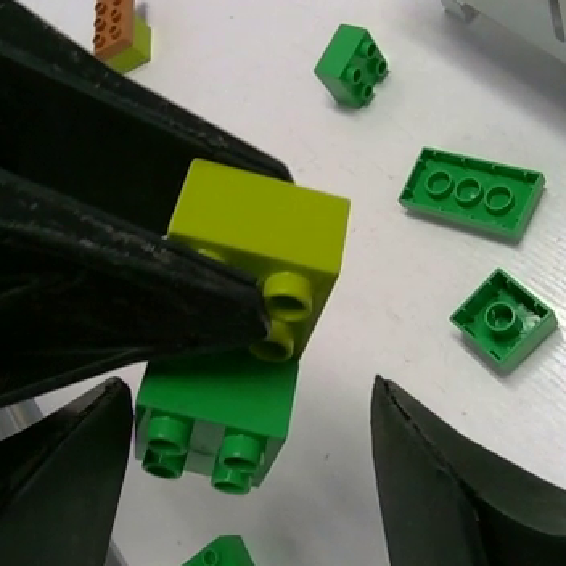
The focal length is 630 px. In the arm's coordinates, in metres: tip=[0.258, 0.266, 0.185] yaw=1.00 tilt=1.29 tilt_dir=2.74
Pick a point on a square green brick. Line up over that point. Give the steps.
Square green brick: pixel (504, 319)
Going straight down, the gripper lands at: (250, 394)
Error right in the image ≈ 0.035 m
Error up in the image ≈ 0.066 m
Image right, in the arm's axes = (cos(yaw), sin(yaw)) = (cos(1.00), sin(1.00)) = (0.540, 0.841)
Image up, in the arm's axes = (-sin(yaw), cos(yaw)) = (-0.841, 0.540)
Move = error right * image right + error up * image up = 0.035 * (0.540, 0.841) + 0.066 * (-0.841, 0.540) = (-0.037, 0.065) m
New position = tip + move = (0.258, 0.266) + (-0.037, 0.065) = (0.221, 0.331) m
Distance to move = sqrt((-0.037)^2 + 0.065^2) = 0.075 m
Lined up before the move (within 0.02 m)? 0.075 >= 0.02, so no
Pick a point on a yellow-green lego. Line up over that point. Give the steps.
Yellow-green lego: pixel (278, 230)
Going straight down, the gripper lands at: (250, 394)
Error right in the image ≈ 0.029 m
Error up in the image ≈ 0.018 m
Image right, in the arm's axes = (cos(yaw), sin(yaw)) = (cos(1.00), sin(1.00)) = (0.540, 0.841)
Image up, in the arm's axes = (-sin(yaw), cos(yaw)) = (-0.841, 0.540)
Move = error right * image right + error up * image up = 0.029 * (0.540, 0.841) + 0.018 * (-0.841, 0.540) = (0.001, 0.034) m
New position = tip + move = (0.258, 0.266) + (0.001, 0.034) = (0.259, 0.300) m
Distance to move = sqrt(0.001^2 + 0.034^2) = 0.034 m
Lined up before the move (within 0.02 m)? 0.034 >= 0.02, so no
